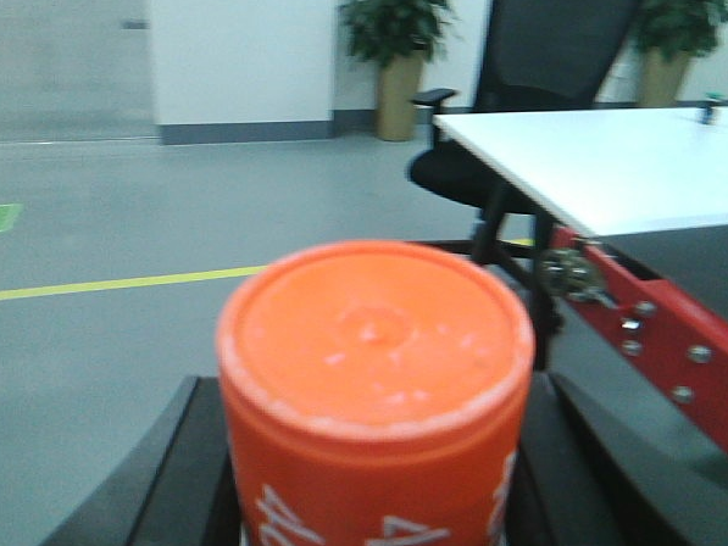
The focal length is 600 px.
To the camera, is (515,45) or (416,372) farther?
(515,45)

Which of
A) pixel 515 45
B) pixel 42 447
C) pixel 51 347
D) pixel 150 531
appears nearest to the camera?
pixel 150 531

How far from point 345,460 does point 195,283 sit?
2.192m

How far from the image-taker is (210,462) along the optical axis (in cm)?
8.8

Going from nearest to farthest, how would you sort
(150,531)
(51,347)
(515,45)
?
(150,531) < (51,347) < (515,45)

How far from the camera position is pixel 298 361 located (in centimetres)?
8.1

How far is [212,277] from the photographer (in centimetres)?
222.8

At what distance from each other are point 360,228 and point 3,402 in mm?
1530

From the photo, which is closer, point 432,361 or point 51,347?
point 432,361

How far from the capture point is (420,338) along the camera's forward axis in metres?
0.085

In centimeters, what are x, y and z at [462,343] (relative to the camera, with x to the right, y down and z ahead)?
(1.4, 1.0, 8.4)

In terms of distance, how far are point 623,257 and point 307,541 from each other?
73.4 centimetres

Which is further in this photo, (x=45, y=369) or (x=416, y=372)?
(x=45, y=369)

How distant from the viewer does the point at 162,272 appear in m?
2.244

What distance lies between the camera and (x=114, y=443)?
150.3 cm

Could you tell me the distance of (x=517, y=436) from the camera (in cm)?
8.6

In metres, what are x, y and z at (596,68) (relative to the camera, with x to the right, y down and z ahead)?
(0.770, -0.677, 1.995)

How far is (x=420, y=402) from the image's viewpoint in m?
0.075

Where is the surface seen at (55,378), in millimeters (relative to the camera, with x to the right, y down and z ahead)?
(-851, 291, 1702)

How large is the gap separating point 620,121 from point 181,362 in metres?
1.375

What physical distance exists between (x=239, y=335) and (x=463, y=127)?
1.472m

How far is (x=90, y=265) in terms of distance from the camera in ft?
7.451

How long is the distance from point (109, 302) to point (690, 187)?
1.747 m
